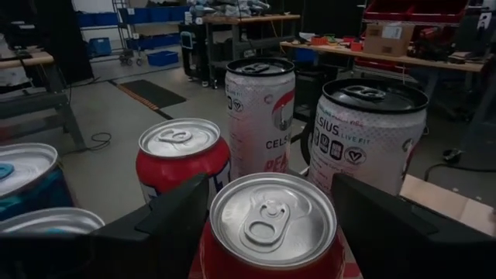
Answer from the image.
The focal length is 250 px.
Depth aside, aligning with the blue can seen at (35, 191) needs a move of 10.5 cm to the left and 0.3 cm down.
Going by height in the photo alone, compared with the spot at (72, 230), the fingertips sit higher.
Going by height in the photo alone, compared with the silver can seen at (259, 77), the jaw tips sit lower.
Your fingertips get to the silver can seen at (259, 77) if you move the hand 0.4 cm to the left, 3.7 cm up and 8.8 cm forward.
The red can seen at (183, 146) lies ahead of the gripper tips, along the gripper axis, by 5.0 cm.
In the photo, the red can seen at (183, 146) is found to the left of the gripper.
